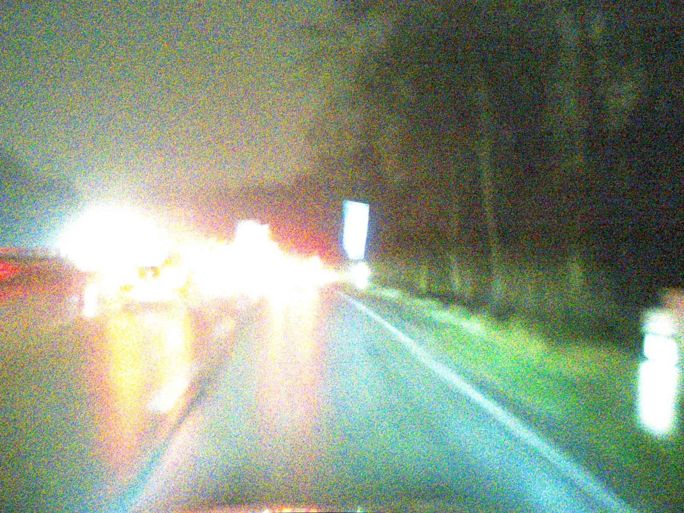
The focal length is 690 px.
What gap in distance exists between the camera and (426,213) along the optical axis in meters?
36.1

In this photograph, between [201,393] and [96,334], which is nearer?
[201,393]

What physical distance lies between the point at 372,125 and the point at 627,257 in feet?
41.5

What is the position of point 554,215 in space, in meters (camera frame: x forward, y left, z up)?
(18.71, -5.70, 1.04)

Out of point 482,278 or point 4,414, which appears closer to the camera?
point 4,414

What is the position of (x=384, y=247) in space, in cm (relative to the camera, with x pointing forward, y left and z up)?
(3300, -205, 42)

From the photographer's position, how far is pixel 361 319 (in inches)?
1303

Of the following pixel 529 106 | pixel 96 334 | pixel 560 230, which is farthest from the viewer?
pixel 529 106

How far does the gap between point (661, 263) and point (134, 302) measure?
16180 millimetres

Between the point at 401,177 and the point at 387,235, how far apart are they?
272 centimetres

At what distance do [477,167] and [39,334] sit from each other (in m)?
20.0

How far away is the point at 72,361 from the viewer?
29.5 feet

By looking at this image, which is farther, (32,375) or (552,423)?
(32,375)

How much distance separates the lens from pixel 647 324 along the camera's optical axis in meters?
6.00

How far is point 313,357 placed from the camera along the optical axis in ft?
31.8

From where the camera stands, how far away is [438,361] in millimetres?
9587

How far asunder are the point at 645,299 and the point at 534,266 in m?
13.1

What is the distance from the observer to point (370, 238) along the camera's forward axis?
33.0 metres

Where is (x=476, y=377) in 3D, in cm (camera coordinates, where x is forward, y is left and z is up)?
(825, -160, -137)

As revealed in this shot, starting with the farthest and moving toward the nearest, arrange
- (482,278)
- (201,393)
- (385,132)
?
(385,132) > (482,278) > (201,393)

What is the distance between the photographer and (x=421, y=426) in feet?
19.7

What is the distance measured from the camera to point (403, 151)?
32733 millimetres

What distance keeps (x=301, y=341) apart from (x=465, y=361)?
299 cm
